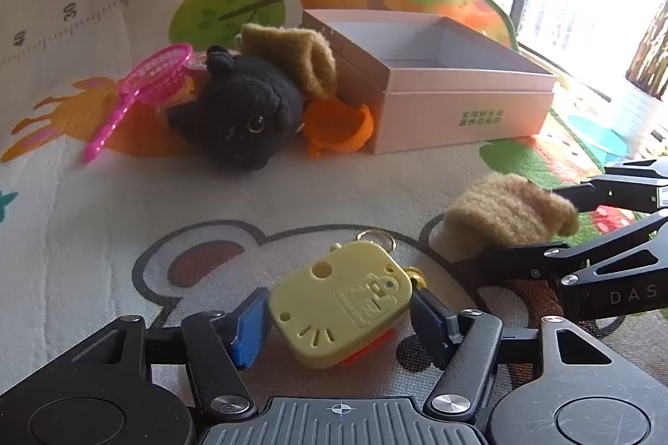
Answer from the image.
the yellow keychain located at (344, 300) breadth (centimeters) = 5
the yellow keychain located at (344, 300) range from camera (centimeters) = 13
